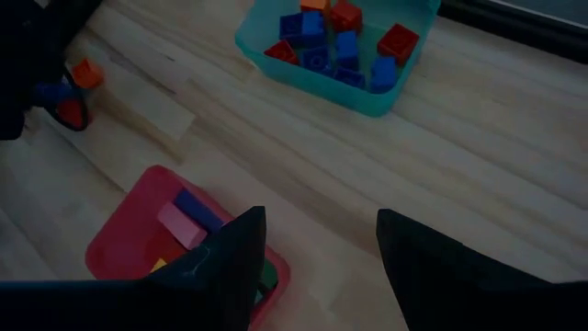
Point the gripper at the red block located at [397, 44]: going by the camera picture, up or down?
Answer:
up
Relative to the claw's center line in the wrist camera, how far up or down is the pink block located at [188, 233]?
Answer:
down: 12.1 cm
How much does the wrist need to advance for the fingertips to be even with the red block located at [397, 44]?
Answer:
25.2 cm
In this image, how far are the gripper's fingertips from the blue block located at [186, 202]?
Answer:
26.9 cm
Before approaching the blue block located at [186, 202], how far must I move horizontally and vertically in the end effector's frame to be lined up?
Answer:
left: 13.7 cm / down: 10.2 cm
